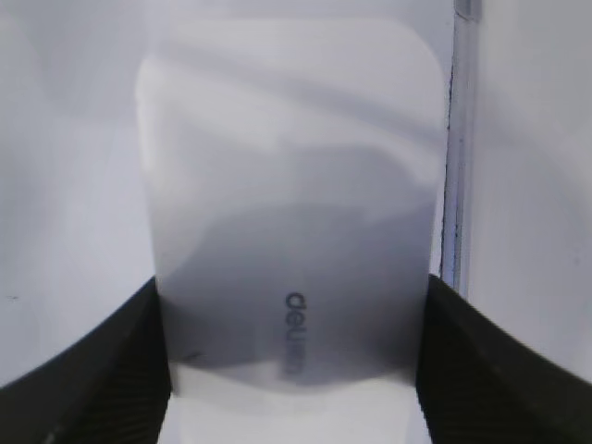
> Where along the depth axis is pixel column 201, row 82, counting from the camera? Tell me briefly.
I'd say 9.0 centimeters.
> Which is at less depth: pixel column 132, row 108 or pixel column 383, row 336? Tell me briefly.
Pixel column 383, row 336 is closer.
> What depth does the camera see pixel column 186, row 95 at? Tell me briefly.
Depth: 9.1 centimeters.
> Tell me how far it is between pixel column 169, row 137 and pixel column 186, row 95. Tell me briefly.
About 0.9 centimeters apart.
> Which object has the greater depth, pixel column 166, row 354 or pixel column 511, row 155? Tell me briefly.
Looks like pixel column 511, row 155.
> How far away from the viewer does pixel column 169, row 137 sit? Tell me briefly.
9.3 centimeters or so.
